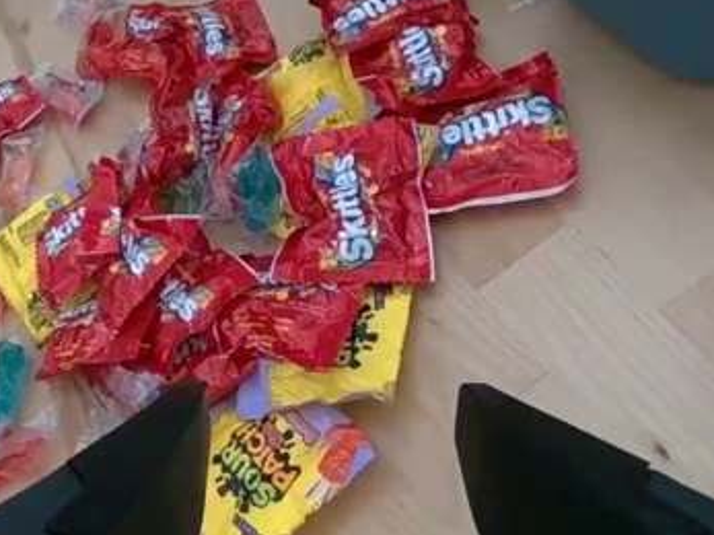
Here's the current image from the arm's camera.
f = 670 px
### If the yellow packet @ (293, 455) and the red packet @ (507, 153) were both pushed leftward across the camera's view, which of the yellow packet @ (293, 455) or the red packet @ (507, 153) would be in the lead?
The yellow packet.

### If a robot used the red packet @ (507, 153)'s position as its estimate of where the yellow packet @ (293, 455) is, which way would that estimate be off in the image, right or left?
Right.

